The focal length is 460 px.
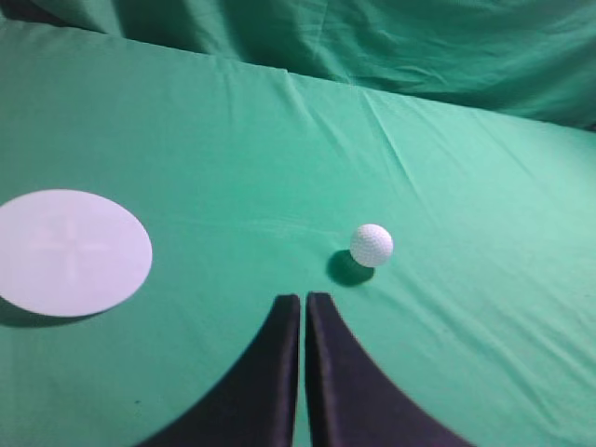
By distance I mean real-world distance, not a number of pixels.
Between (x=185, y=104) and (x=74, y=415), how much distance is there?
382 mm

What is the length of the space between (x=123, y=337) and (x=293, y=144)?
32.0cm

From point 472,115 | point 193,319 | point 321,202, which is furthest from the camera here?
point 472,115

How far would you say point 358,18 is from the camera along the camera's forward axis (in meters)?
0.721

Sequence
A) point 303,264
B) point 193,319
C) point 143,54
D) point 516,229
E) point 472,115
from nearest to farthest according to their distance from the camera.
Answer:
point 193,319
point 303,264
point 516,229
point 143,54
point 472,115

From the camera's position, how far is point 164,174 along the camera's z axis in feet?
1.482

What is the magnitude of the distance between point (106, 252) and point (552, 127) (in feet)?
2.748

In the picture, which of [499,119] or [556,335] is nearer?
[556,335]

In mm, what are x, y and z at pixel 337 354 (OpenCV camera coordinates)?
(7, 28, 87)

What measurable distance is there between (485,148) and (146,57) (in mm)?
514

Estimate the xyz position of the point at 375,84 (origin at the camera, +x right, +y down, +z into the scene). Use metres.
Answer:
(0.135, -0.216, 0.804)

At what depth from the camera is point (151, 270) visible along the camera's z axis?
36.1cm

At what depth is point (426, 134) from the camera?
69.4cm

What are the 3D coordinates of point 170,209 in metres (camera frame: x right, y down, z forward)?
(-0.116, 0.001, 0.418)

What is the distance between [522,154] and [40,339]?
0.706 metres

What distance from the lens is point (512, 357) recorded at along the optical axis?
0.397 m

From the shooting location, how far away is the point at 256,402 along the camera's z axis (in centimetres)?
7.2

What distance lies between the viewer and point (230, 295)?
1.194 ft

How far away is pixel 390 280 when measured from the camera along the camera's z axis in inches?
16.83

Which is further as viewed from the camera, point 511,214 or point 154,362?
point 511,214

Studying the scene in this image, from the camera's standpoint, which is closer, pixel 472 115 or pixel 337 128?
pixel 337 128

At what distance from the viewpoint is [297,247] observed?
1.403 feet

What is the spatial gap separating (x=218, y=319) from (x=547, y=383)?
0.911 ft
